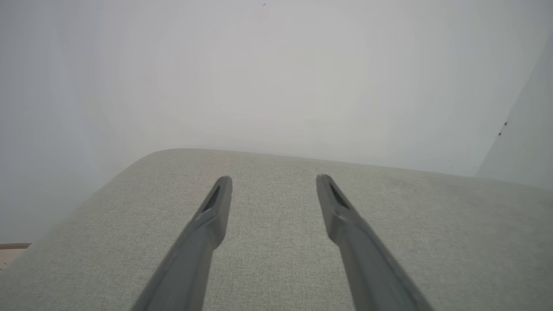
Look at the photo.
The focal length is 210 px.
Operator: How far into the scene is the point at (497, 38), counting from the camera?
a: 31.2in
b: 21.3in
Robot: b
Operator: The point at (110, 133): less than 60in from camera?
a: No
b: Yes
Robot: b
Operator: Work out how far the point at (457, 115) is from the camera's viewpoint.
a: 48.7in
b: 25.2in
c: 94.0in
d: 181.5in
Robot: b
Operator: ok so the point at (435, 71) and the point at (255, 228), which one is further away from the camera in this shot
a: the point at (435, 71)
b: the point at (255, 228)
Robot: a
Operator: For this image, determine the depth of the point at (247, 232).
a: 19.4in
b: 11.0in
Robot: b
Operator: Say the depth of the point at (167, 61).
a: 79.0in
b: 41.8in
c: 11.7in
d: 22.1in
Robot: d
